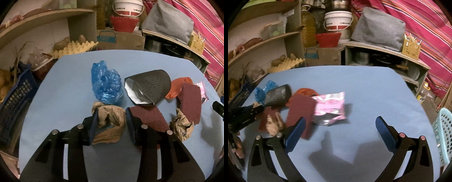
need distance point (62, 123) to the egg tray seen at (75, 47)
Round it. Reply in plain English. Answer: The estimated distance from the egg tray seen at (75, 47) to point (62, 123) is 53 cm.
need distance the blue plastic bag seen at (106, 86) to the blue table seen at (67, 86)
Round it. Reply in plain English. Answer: The estimated distance from the blue table seen at (67, 86) to the blue plastic bag seen at (106, 86) is 12 cm.
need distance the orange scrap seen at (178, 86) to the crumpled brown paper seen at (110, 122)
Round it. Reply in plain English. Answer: The estimated distance from the crumpled brown paper seen at (110, 122) to the orange scrap seen at (178, 86) is 16 cm.
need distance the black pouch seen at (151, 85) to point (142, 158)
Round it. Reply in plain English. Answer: The estimated distance from point (142, 158) to the black pouch seen at (151, 85) is 10 cm.
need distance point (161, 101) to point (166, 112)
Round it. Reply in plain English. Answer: The estimated distance from point (166, 112) to point (161, 101) is 3 cm.
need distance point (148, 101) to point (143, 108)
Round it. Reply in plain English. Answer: The estimated distance from point (143, 108) to point (148, 101) is 2 cm.
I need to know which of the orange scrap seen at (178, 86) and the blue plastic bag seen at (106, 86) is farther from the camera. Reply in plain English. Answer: Comparing how far the orange scrap seen at (178, 86) and the blue plastic bag seen at (106, 86) are from the camera, the farther is the orange scrap.
